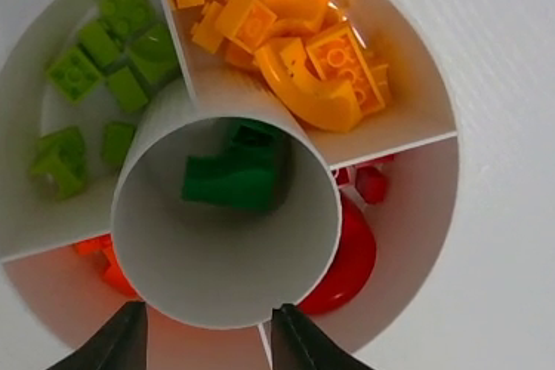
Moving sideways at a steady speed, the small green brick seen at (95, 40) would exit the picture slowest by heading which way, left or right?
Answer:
right
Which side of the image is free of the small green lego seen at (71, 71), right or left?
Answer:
right
